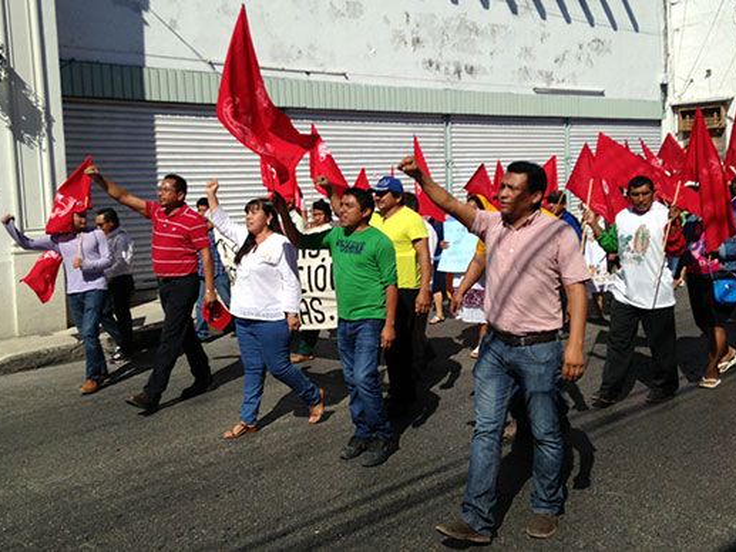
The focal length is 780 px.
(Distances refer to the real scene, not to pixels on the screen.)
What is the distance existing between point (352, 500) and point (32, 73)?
698 centimetres

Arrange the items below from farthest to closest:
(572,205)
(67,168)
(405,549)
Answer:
(572,205), (67,168), (405,549)

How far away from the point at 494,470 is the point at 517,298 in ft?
2.77

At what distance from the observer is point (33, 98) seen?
8.98 m

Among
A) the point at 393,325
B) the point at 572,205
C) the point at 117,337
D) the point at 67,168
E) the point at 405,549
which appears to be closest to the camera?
the point at 405,549

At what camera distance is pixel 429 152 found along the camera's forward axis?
50.4 feet

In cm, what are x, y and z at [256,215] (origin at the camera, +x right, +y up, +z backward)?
(-77, 42, -539)

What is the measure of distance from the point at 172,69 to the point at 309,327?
21.0ft

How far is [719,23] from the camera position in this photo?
1980 cm

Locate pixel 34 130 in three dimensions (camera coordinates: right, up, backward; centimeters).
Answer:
(-387, 170, -897)

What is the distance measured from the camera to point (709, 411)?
5929mm

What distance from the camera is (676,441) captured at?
5248 millimetres

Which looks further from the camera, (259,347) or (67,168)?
(67,168)

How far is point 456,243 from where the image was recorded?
9.26 meters

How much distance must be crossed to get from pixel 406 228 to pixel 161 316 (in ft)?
16.0

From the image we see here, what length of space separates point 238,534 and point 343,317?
160 cm

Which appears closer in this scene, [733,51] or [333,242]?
[333,242]

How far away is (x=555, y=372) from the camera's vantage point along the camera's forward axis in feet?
12.7

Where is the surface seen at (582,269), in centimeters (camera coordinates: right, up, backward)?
(105, 3, -382)

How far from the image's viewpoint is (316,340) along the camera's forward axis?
28.0 ft

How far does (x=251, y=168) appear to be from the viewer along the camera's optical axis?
12.7m

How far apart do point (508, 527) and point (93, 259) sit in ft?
14.8

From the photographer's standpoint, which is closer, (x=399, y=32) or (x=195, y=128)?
(x=195, y=128)
